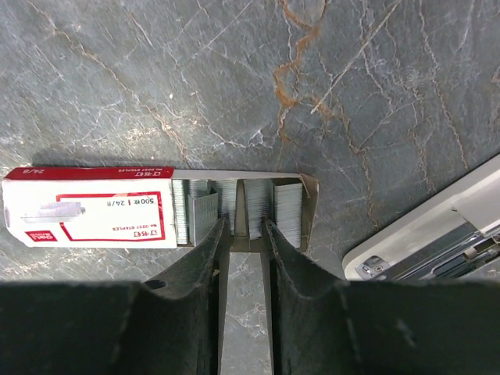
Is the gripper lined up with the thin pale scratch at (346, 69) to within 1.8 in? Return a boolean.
false

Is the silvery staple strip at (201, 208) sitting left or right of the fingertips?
Hmm, left.

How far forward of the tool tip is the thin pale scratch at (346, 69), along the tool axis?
1.1 in from the fingertips.

